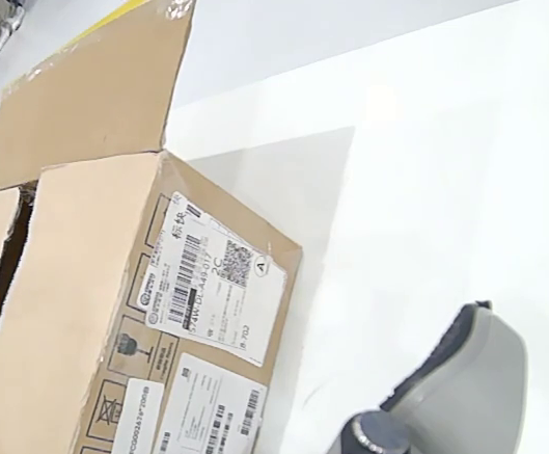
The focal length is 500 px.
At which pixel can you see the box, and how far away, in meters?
(138, 338), 0.275 meters

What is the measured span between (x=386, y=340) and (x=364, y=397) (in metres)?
0.04

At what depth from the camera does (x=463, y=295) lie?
331 millimetres

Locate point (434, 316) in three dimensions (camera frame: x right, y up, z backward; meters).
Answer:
(0.093, -0.055, -0.334)

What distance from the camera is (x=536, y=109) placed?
0.36 meters

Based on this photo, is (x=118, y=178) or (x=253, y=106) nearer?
(x=118, y=178)

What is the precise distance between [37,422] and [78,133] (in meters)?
0.21

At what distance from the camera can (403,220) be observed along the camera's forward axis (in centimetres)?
37.5

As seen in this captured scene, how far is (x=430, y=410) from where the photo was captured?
81 mm

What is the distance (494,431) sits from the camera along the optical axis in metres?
0.08

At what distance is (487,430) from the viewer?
8.1 centimetres

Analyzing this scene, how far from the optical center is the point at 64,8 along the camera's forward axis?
3.25m

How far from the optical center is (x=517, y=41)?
0.38 metres

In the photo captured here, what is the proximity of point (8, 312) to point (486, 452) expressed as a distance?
32.5 centimetres

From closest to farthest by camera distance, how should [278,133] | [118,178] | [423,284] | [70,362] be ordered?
[70,362], [118,178], [423,284], [278,133]

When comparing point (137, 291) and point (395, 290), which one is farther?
point (395, 290)

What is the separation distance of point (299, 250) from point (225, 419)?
0.472ft

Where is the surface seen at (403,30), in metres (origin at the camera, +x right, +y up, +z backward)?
(0.294, 0.473, -1.378)
